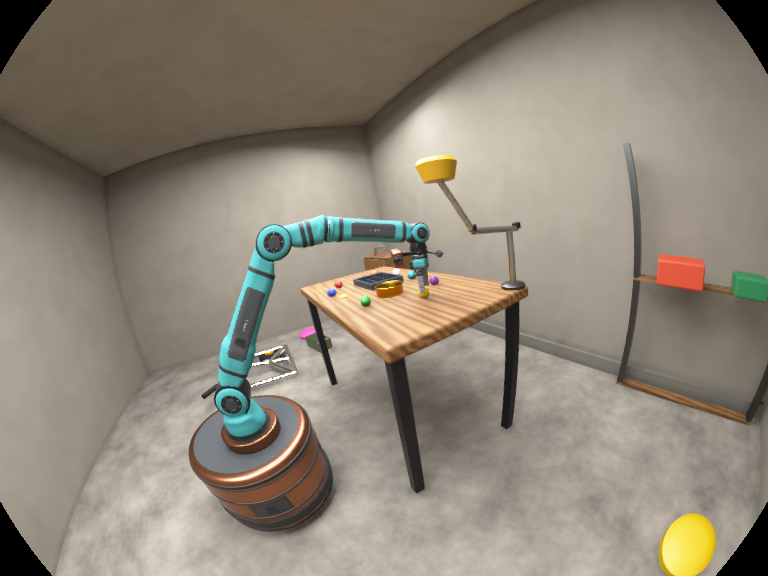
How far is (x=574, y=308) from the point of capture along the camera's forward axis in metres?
1.555

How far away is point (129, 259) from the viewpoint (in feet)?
7.193

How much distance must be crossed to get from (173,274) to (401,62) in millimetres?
3439

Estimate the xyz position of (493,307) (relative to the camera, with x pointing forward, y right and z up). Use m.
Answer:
(0.898, 0.395, -0.070)

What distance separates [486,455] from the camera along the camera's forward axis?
1060 mm

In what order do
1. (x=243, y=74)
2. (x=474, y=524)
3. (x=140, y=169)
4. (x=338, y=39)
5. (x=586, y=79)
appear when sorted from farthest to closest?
(x=140, y=169), (x=243, y=74), (x=338, y=39), (x=586, y=79), (x=474, y=524)

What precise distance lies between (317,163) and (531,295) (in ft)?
9.865

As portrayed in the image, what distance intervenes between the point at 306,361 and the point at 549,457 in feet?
7.170

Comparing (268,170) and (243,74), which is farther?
(268,170)

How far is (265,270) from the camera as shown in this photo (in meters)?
0.798

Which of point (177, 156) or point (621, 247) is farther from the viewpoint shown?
point (177, 156)

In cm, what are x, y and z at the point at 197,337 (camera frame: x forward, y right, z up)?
(275.5, -237.8, -63.1)

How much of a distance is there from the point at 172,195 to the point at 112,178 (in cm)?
104.1

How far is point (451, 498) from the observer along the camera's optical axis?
0.868 meters

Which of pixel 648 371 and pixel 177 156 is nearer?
pixel 648 371

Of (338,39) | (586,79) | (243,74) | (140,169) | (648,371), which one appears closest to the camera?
(586,79)

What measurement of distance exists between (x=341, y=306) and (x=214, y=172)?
9.231 ft

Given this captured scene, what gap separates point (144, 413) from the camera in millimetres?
1583

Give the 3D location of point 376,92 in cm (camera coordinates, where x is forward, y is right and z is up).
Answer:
(243.4, -8.5, 221.7)

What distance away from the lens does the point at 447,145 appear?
2.209 meters

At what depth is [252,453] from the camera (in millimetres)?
765

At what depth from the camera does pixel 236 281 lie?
294.2cm

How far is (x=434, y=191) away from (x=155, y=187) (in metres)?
3.375
